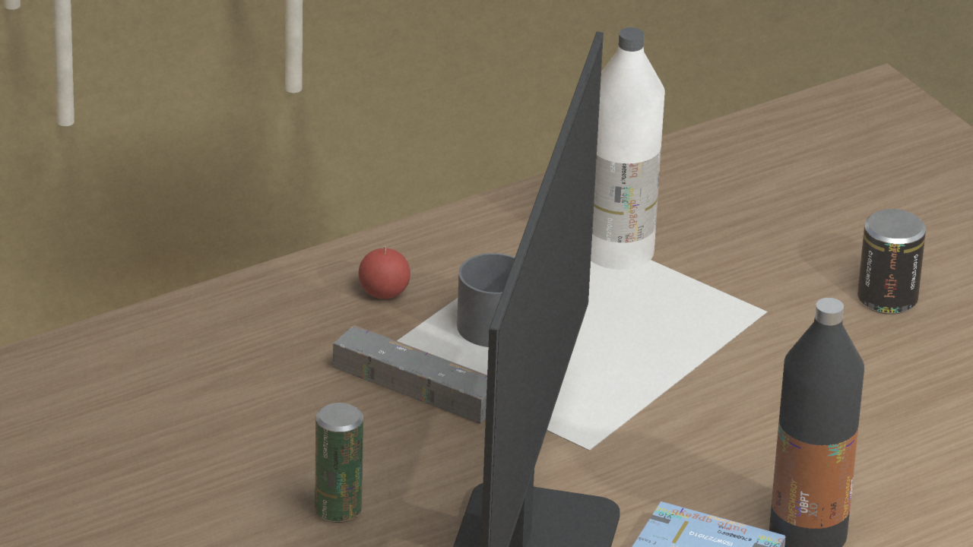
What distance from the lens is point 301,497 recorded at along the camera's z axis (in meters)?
4.634

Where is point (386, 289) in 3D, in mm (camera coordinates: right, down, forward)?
(-120, 20, 4936)

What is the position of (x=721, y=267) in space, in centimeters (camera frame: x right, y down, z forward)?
(29.0, -0.8, 504.7)

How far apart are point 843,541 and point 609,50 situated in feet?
7.624

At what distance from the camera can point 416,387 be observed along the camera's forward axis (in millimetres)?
4785

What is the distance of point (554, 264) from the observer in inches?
172.63

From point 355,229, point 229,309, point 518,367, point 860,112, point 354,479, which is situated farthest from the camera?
point 355,229

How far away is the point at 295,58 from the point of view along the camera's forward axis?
662.7cm

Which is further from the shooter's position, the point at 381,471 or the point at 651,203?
the point at 651,203

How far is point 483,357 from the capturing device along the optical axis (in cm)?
487.0

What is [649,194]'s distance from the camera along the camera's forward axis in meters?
4.986

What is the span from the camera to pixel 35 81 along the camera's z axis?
6.666 metres

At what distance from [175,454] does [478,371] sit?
369mm

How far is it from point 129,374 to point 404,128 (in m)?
1.823

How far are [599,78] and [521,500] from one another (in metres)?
0.491

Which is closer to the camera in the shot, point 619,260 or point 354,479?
point 354,479

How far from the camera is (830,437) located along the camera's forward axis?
14.704 ft
